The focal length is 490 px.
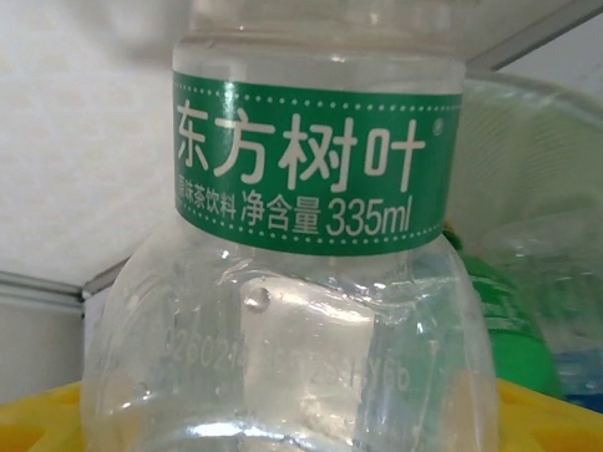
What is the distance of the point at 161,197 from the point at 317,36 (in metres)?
0.61

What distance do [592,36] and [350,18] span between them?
0.47 m

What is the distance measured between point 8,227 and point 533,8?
68.7cm

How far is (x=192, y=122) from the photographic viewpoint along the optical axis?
0.263 feet

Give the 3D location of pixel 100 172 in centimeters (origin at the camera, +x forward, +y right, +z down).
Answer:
(57.9, -24.2, -6.5)

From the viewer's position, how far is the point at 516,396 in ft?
0.27

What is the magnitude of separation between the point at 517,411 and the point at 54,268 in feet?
2.77

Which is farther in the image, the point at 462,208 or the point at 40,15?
the point at 40,15

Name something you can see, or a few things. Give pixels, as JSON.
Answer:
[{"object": "clear bottle", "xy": [295, 345]}]

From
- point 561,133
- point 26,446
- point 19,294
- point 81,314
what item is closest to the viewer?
point 26,446

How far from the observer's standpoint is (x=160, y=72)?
1.494 feet

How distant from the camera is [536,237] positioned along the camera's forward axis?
0.24 meters

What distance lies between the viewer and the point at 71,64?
16.70 inches

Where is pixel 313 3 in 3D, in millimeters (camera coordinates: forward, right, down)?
(80, 2, -37)

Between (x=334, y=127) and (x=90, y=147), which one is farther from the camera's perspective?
(x=90, y=147)

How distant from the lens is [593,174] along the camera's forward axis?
17.7cm

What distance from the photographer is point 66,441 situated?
0.219ft

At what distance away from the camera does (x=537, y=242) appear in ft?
0.78
